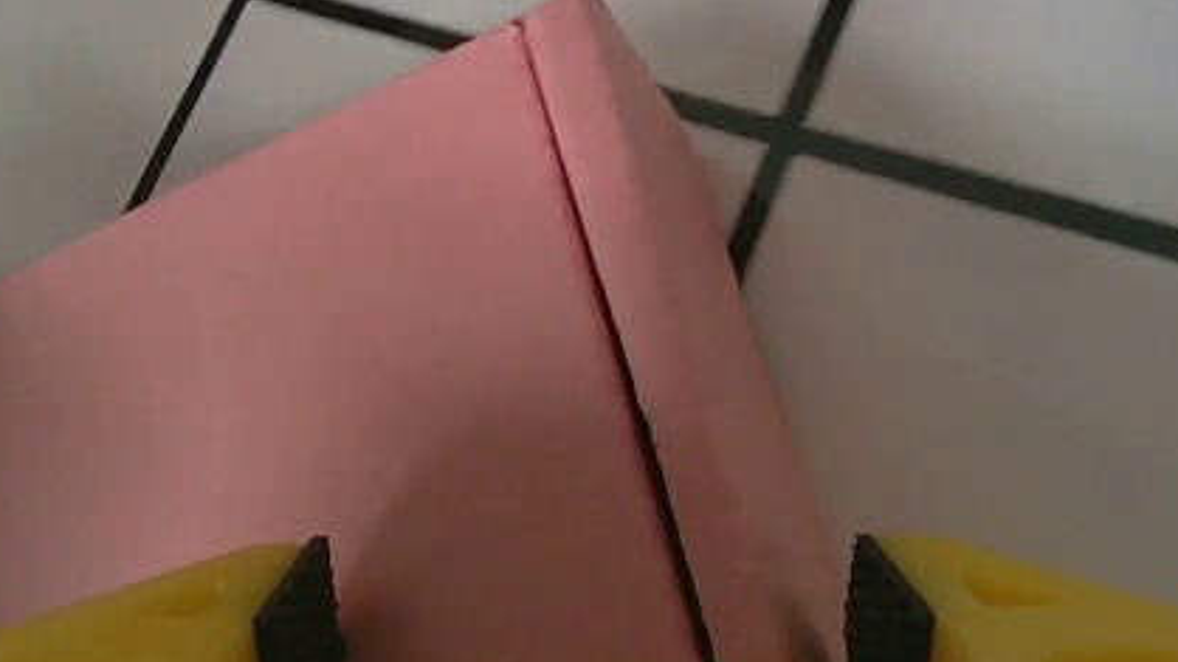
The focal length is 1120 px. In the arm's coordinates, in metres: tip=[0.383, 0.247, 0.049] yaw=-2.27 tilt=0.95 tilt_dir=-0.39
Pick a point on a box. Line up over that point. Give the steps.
Box: at (370, 404)
Spot straight below the gripper: (590, 600)
Offset right in the image ≈ -0.020 m
Offset up in the image ≈ 0.018 m
Image right, in the arm's axes = (cos(yaw), sin(yaw)) = (cos(-2.27), sin(-2.27)) = (-0.644, -0.765)
Image up, in the arm's axes = (-sin(yaw), cos(yaw)) = (0.765, -0.644)
Move = offset right * image right + offset up * image up = -0.020 * (-0.644, -0.765) + 0.018 * (0.765, -0.644) = (0.027, 0.004) m
Target = tip + move = (0.383, 0.247) + (0.027, 0.004) = (0.410, 0.251) m
Distance to move = sqrt(0.027^2 + 0.004^2) = 0.027 m
Already lined up (within 0.02 m)? 0.027 >= 0.02, so no
